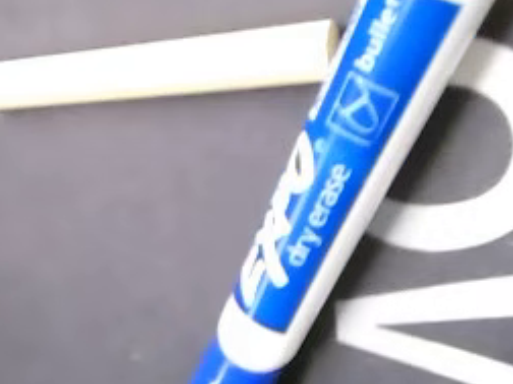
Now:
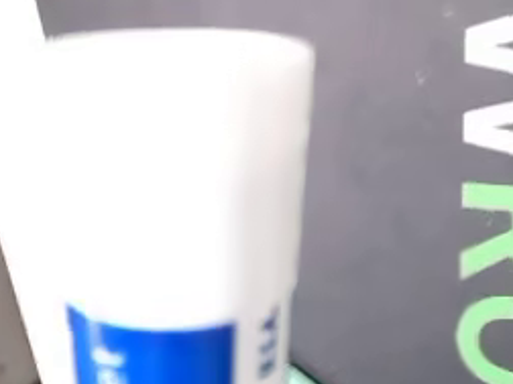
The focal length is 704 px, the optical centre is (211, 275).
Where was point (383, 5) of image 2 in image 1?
[223, 260]
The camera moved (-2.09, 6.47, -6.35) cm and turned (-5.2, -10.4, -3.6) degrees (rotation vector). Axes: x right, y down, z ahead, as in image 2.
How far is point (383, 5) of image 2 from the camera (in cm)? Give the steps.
Match in image 1: (223, 260)
Lens distortion: small
With the camera's turn undone = (223, 260) rotated by (5.2, 10.4, 3.6) degrees = (356, 200)
Parallax in y = 200 - 5 = 195 px
Pixels from centre = 200 - 275 = -75 px
Depth = (focal length * move down - pixels from centre * move ahead) / parallax = (704 * 6.47 - (-75) * (-6.35)) / 195 = (4554.88 - 476.25) / 195 = 4078.63 / 195 = 20.9 cm
